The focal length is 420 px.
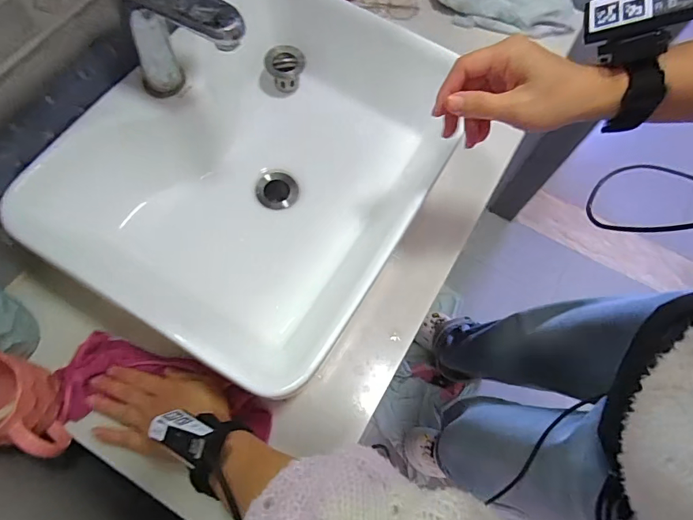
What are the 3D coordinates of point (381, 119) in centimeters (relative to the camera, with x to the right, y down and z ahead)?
(4.9, -20.1, 61.6)

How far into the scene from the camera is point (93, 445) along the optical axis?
0.45 metres

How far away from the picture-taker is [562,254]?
1371 millimetres

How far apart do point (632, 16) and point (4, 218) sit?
0.57 metres

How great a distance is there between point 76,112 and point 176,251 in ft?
0.61

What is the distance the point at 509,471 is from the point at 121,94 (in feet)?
2.25

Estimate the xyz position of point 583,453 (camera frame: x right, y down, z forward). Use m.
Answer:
(0.272, 0.225, 0.488)

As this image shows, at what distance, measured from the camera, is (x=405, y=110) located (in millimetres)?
602

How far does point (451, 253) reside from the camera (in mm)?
592

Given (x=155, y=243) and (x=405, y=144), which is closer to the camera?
(x=155, y=243)

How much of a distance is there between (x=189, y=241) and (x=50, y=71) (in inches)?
9.04

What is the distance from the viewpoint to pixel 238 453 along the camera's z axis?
0.35 metres

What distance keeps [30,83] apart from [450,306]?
1.06m

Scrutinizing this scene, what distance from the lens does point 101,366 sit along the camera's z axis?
453 mm

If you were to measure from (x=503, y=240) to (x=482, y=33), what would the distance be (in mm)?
760

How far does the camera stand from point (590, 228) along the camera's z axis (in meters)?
1.39

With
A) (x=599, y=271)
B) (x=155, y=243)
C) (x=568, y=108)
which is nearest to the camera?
(x=568, y=108)

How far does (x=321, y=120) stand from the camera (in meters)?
0.63

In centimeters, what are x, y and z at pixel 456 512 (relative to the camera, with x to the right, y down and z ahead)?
(5.9, 13.7, 22.3)

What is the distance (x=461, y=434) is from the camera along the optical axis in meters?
0.72

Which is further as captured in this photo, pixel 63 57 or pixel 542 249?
pixel 542 249

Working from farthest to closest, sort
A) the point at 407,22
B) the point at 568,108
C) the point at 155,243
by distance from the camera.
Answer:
the point at 407,22
the point at 155,243
the point at 568,108

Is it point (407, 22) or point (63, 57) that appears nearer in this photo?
point (63, 57)
